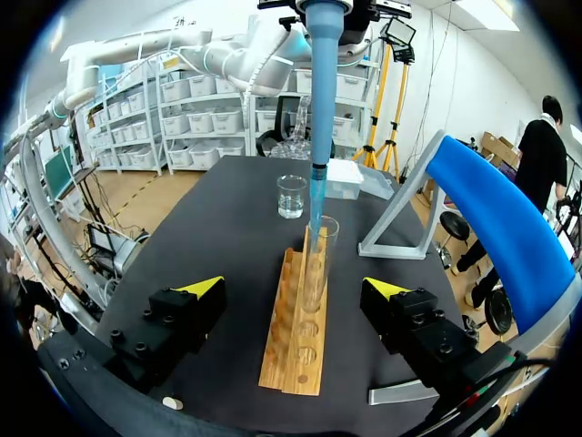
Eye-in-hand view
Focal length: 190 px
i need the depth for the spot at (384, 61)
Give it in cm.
111.0 centimeters

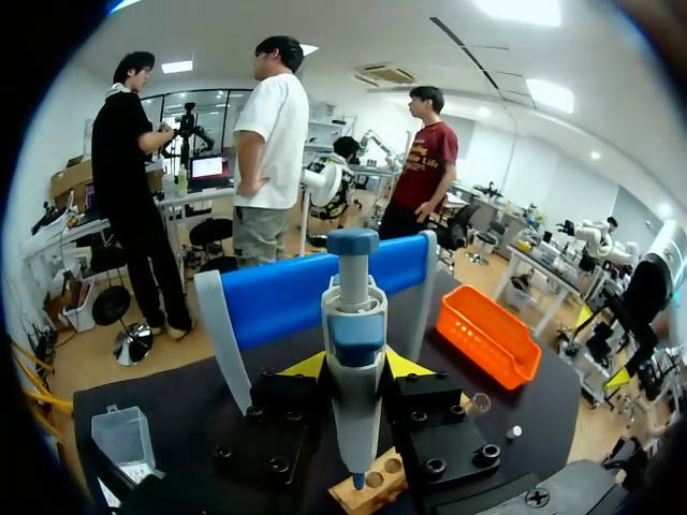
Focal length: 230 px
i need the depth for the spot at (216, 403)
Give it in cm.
27.7 centimeters

